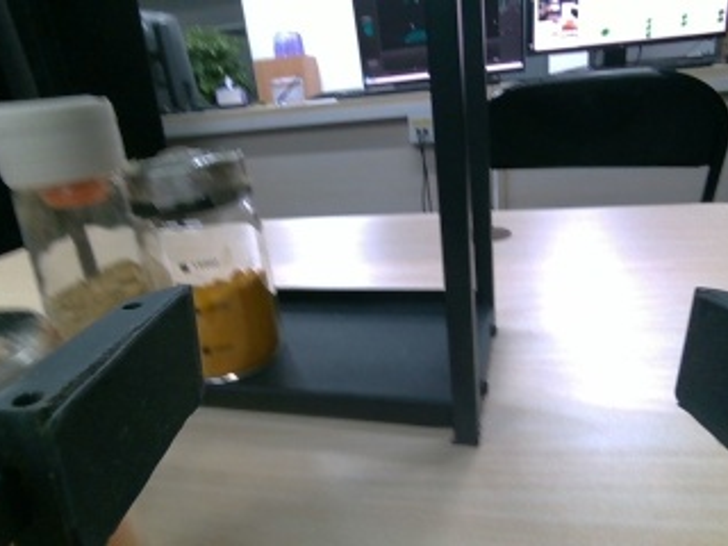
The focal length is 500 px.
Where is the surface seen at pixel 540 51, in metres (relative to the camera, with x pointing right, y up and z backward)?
(0.626, 0.788, -1.723)

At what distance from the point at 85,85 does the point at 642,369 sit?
4.938ft

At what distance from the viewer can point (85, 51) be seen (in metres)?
1.326

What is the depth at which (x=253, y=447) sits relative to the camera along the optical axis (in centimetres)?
24.7

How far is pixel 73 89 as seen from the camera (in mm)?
1339

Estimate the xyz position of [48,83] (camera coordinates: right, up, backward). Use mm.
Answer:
(-796, 482, -1298)

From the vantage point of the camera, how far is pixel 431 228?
1.922 feet

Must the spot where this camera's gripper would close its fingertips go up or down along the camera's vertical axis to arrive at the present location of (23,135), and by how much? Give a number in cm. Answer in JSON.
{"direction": "up", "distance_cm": 7.1}

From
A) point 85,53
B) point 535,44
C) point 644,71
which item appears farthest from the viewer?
point 535,44

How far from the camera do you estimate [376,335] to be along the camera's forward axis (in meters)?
0.323

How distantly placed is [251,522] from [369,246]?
0.367 metres

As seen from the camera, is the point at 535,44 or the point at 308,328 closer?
the point at 308,328

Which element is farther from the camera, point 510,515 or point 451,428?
point 451,428

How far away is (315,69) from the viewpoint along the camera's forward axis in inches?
161.21

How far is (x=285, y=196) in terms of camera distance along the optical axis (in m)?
1.870

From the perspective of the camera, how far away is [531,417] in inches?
9.36

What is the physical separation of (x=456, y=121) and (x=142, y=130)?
1481mm

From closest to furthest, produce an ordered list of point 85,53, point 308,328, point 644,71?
point 308,328, point 644,71, point 85,53

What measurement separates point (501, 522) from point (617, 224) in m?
0.420

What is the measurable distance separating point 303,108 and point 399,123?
1.101 feet

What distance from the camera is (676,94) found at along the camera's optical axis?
33.53 inches

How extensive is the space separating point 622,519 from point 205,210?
0.232 meters

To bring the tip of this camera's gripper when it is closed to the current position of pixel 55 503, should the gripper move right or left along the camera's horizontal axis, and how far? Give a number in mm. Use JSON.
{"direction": "left", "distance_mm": 52}

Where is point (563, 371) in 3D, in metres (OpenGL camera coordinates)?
(0.111, -0.055, -0.270)

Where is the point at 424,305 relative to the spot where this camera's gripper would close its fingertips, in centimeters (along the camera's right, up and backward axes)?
(2.8, -1.7, -24.5)

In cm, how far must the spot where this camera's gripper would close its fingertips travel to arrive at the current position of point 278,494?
14.5

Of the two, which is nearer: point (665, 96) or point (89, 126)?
point (89, 126)
